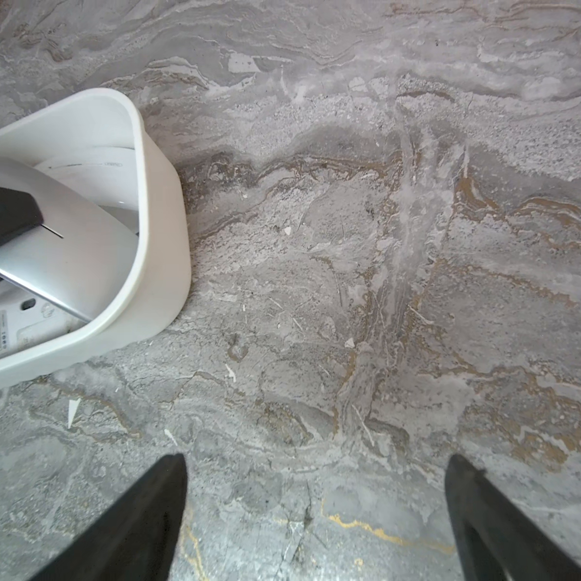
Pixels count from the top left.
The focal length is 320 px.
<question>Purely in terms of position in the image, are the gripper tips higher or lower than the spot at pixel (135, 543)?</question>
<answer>In the image, the gripper tips appear higher than the spot at pixel (135, 543).</answer>
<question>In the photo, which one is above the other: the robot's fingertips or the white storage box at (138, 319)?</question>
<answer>In the photo, the white storage box at (138, 319) is above the robot's fingertips.</answer>
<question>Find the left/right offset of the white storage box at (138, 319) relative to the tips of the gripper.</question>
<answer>That's 10.6 centimetres to the left.</answer>
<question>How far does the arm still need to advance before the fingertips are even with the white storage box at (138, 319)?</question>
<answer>Roughly 10.1 centimetres ahead of the tips.</answer>
